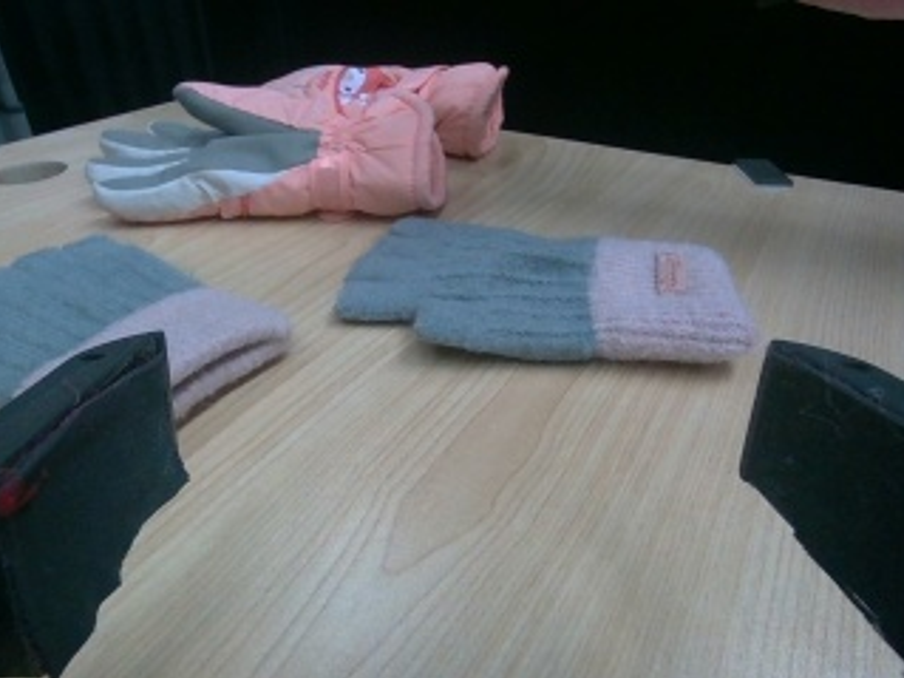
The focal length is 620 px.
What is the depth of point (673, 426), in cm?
19.6
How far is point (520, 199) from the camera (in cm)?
35.9
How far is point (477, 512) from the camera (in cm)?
16.8
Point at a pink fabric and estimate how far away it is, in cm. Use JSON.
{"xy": [667, 304], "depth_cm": 22.6}
